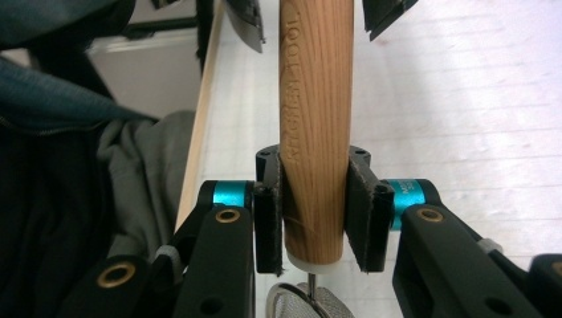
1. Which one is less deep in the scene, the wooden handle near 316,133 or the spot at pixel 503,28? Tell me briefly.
The wooden handle near 316,133 is closer to the camera.
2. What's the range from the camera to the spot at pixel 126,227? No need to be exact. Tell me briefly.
It's about 27 centimeters away.
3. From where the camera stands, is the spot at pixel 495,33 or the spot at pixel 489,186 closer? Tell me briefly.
The spot at pixel 489,186 is nearer.
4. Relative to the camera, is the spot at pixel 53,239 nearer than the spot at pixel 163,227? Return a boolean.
true
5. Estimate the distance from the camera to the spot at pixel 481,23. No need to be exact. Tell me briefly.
That's 24 centimeters.
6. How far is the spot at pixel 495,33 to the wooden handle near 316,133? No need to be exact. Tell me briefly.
Around 24 centimeters, point to point.
